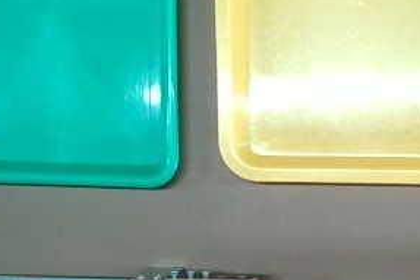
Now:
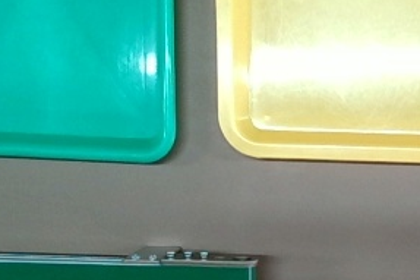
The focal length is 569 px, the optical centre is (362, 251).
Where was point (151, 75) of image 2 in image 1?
[155, 106]
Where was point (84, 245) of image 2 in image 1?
[91, 267]
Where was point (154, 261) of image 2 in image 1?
out of view
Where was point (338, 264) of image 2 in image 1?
out of view
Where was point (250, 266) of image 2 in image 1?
out of view
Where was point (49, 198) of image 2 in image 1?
[58, 223]
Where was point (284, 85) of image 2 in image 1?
[281, 113]
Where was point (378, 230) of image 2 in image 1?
[372, 249]
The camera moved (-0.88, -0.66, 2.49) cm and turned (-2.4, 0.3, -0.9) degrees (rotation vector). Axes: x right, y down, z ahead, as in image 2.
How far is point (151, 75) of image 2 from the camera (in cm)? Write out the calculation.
In image 1: (155, 106)
Lens distortion: small
With the camera's turn undone = (155, 106) rotated by (2.4, -0.3, 0.9) degrees = (152, 77)
Shift in y = 77 − 75 = 2 px, too small to triangulate
Depth by eye ≈ 51.8 cm
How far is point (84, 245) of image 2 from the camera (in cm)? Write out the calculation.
In image 1: (91, 267)
Lens distortion: small
With the camera's turn undone = (91, 267) rotated by (2.4, -0.3, 0.9) degrees = (87, 239)
Shift in y = 239 − 245 = -6 px, too small to triangulate
Depth by eye ≈ 55.1 cm
